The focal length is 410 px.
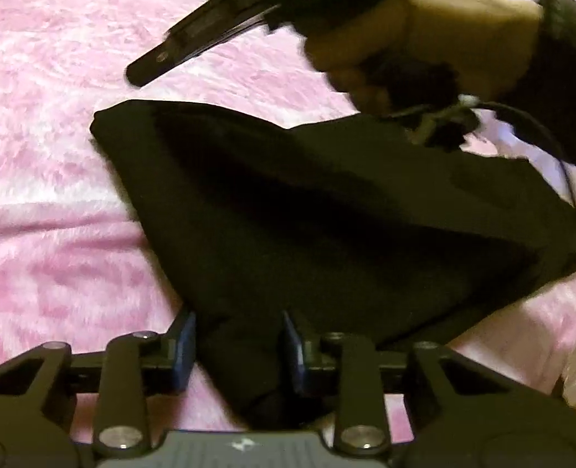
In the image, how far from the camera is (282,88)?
559mm

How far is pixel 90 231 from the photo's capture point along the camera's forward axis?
17.9 centimetres

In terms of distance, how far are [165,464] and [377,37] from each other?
0.796ft

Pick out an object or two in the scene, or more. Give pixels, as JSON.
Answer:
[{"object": "black folded garment", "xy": [334, 210]}]

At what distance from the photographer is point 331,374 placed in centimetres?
10.2

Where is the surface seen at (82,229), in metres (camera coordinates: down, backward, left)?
(-0.002, -0.177, 0.094)

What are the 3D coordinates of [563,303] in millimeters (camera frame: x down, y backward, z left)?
(75, -381, -302)

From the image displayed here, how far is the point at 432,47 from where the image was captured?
23.0 cm

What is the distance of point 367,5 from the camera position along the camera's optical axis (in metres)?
0.22

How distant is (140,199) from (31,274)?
0.07 m

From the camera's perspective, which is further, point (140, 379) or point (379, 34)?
point (379, 34)

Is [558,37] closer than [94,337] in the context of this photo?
No

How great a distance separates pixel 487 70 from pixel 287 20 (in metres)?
0.13

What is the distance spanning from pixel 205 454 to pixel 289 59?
28.87 inches

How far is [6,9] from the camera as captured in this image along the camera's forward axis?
0.40m

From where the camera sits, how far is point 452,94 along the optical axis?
248 mm

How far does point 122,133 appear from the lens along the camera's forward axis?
0.23m
